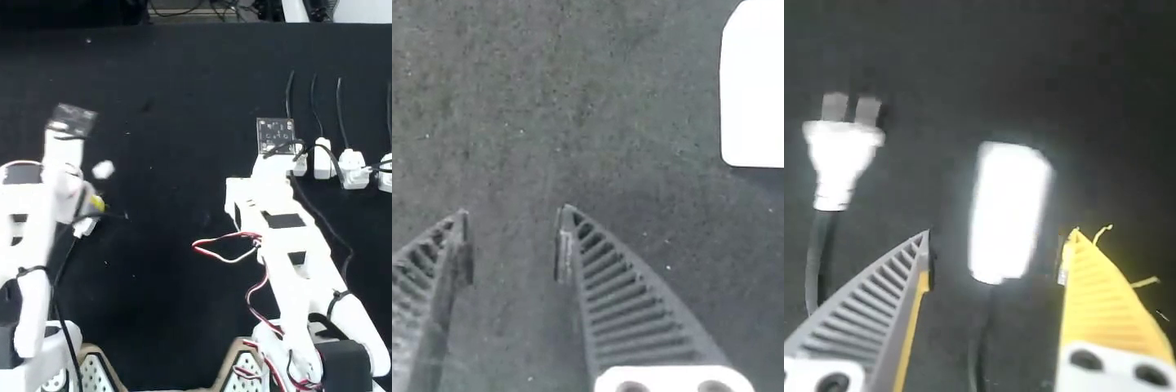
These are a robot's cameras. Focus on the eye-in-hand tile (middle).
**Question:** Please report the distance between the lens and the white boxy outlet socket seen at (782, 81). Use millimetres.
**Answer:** 146mm

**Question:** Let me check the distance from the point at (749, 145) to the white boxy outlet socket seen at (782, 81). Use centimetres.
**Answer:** 2.1cm

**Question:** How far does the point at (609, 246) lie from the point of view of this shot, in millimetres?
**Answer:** 121mm

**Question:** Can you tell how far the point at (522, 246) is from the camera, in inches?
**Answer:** 6.2in

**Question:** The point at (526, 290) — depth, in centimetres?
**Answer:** 15.5cm

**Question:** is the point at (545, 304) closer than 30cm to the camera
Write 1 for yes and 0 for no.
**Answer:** 1

